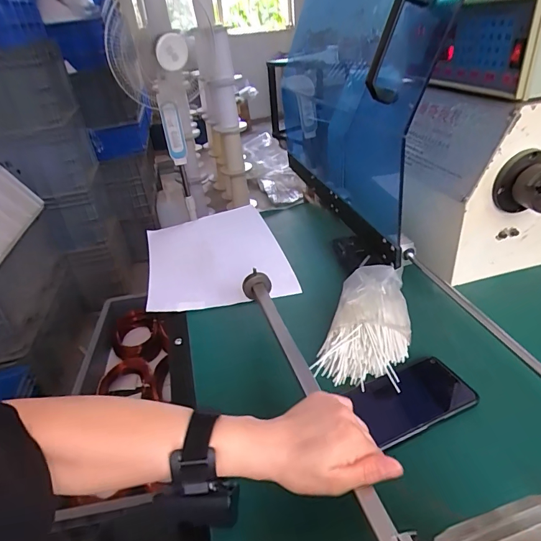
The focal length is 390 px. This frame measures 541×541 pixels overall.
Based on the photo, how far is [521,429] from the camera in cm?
40.6

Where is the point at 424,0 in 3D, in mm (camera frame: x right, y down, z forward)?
(200, -351, 508)

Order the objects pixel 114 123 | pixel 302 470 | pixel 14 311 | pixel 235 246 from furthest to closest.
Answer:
pixel 114 123 → pixel 14 311 → pixel 235 246 → pixel 302 470

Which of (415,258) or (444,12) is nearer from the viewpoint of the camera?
(444,12)

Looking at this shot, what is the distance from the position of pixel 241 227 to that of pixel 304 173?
0.954ft

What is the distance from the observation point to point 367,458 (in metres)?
0.309

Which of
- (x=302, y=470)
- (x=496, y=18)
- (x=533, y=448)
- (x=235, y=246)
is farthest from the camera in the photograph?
(x=235, y=246)

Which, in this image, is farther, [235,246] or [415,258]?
[235,246]

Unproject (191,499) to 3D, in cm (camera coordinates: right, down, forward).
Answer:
(-6.7, 19.4, 33.3)

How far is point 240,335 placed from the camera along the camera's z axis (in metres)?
0.653

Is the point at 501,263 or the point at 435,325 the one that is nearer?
the point at 435,325

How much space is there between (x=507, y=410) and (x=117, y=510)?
0.593 m

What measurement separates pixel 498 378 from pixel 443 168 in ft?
1.057

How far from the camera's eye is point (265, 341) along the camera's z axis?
2.150ft

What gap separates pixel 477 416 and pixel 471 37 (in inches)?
19.69

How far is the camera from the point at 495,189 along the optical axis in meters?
0.539

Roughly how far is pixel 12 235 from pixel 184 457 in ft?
4.048

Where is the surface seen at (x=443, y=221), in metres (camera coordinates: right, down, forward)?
(0.261, -0.075, 0.594)

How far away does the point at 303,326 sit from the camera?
1.024 m

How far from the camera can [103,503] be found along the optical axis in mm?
627

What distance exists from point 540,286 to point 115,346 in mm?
941

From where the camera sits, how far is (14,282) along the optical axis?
1550 millimetres

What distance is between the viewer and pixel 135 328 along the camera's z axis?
3.653 ft
